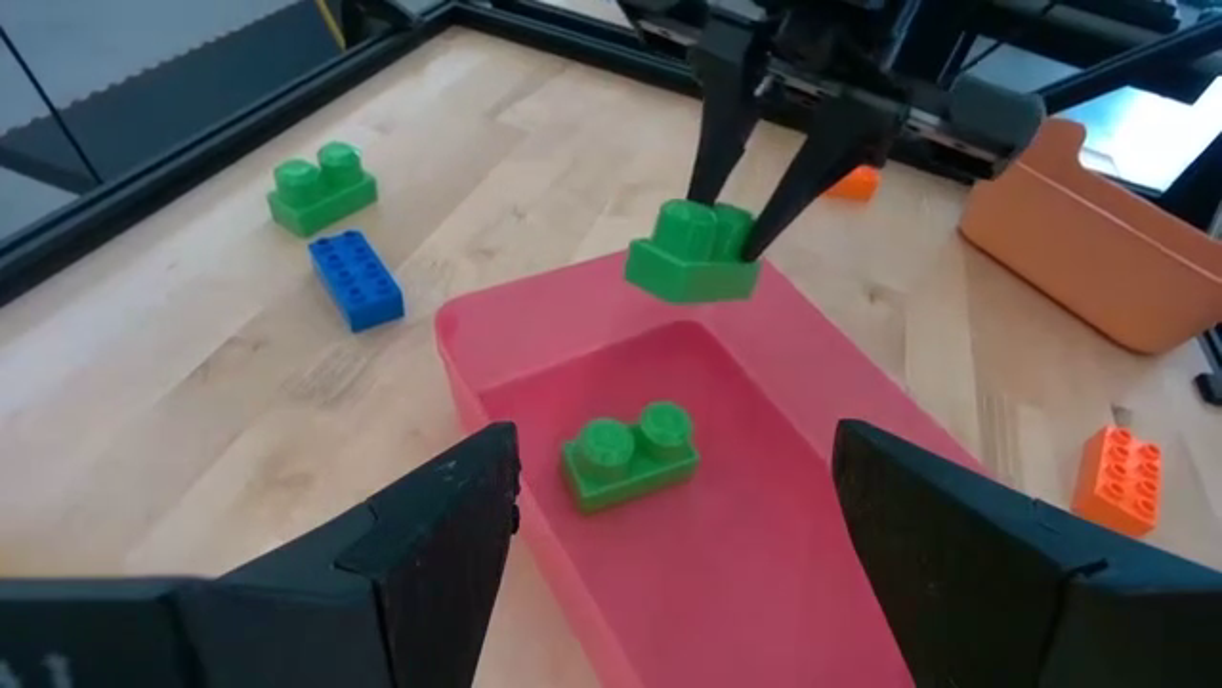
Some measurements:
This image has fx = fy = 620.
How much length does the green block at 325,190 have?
~62 millimeters

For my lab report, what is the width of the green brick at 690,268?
~49 millimeters

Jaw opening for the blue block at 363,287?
~34 millimeters

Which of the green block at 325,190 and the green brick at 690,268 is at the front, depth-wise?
the green brick

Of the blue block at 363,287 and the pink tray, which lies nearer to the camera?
the pink tray

